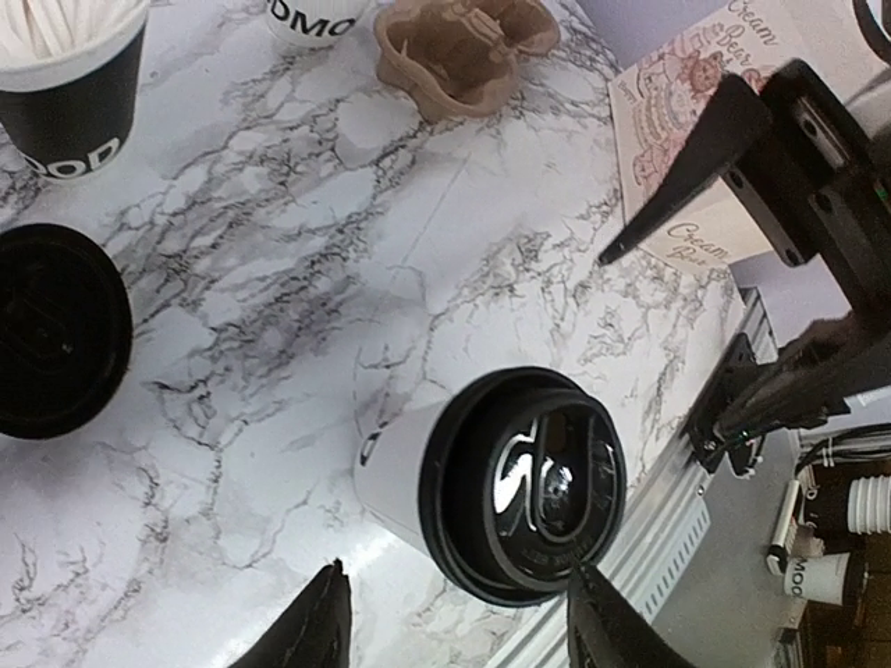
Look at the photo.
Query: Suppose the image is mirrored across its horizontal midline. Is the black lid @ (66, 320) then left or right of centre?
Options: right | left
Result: left
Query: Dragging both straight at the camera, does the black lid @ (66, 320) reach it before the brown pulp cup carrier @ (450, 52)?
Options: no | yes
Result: yes
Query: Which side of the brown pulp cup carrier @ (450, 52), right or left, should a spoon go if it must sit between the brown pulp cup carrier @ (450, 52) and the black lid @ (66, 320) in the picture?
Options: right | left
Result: left
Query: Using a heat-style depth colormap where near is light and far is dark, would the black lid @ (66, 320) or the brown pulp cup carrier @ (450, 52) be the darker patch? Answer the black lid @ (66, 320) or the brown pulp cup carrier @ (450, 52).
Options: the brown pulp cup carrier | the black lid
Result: the brown pulp cup carrier
